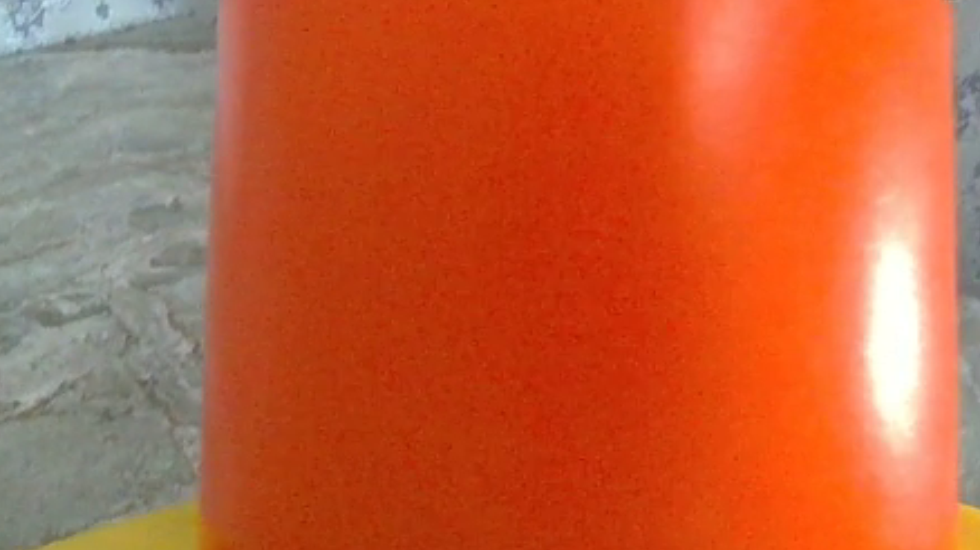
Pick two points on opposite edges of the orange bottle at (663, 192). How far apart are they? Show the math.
Actual size ~ 4.8 cm
Edge pixels: (215, 192), (954, 192)
Apparent size = 954 - 215 = 739 px
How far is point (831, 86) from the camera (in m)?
0.05
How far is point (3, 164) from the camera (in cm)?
42.4
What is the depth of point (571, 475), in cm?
4.7
